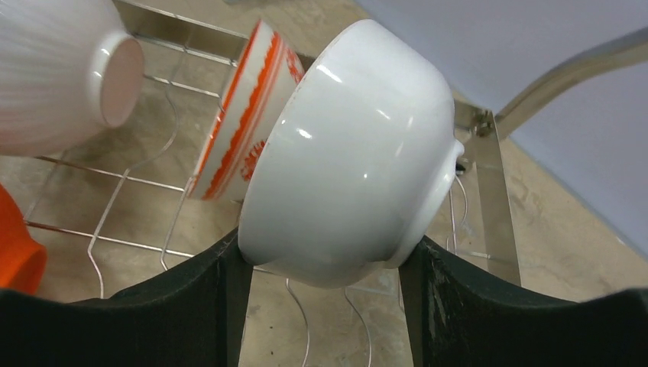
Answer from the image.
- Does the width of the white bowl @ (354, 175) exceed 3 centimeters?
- yes
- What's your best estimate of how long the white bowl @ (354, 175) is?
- 8.7 centimeters
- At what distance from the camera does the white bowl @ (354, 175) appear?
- 9.5 centimeters
